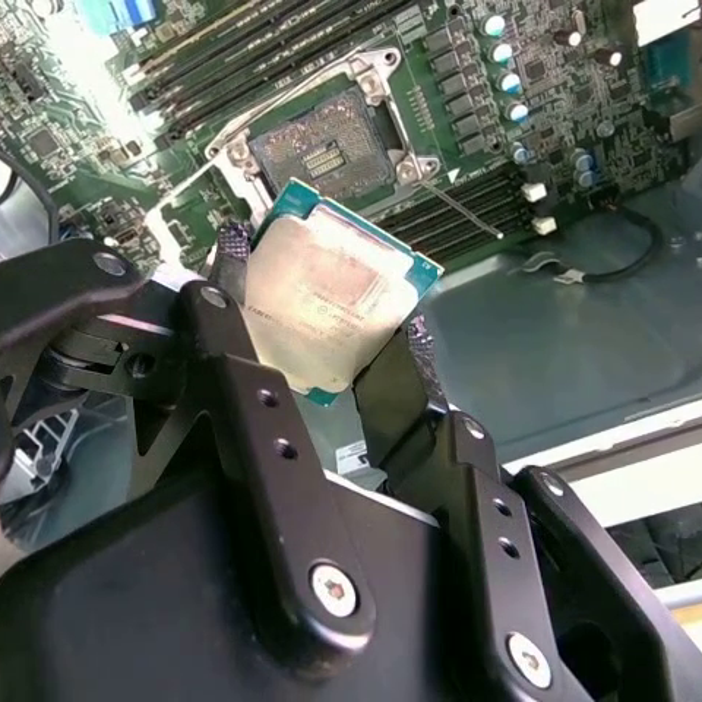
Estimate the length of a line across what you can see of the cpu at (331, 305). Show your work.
True size ≈ 4.2 cm
Endpoints: (250, 255), (387, 340)
Size in the image = √((387 − 250)² + (340 − 255)²) = 161 px
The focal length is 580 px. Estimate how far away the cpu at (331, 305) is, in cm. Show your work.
Distance from the camera = focal length × true size / size in the image = 580 × 4.2 / 161 = 15.1 cm
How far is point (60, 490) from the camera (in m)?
0.349
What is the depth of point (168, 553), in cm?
6.4
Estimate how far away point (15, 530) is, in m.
0.330
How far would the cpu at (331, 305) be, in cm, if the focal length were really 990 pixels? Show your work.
Distance from the camera = focal length × true size / size in the image = 990 × 4.2 / 161 = 25.8 cm
